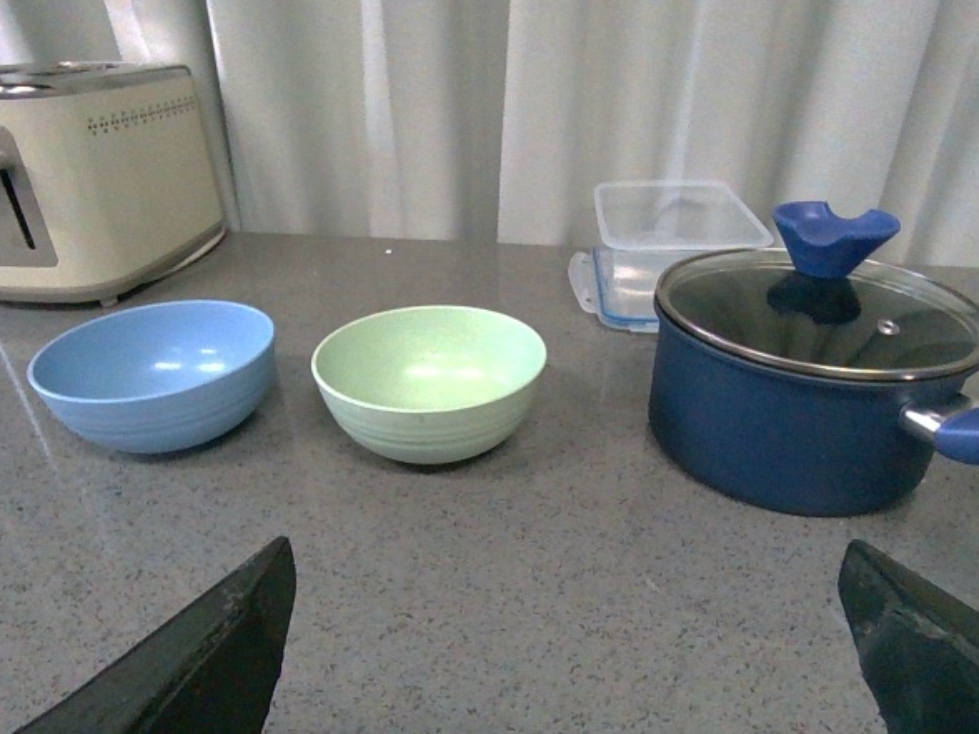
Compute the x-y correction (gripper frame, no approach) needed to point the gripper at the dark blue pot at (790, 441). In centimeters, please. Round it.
right by 13 centimeters, down by 10 centimeters

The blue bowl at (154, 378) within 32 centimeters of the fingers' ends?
no

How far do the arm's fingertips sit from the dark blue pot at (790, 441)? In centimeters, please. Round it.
26 centimeters

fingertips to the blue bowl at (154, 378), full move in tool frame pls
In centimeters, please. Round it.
left by 24 centimeters, down by 13 centimeters, forward by 31 centimeters

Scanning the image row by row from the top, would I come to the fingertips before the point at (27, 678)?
yes

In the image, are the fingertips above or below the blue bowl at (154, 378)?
below

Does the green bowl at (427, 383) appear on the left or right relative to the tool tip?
left

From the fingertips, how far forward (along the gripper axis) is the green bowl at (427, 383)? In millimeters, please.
308 millimeters

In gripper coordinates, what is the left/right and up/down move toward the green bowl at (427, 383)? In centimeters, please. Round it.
left by 6 centimeters, down by 13 centimeters

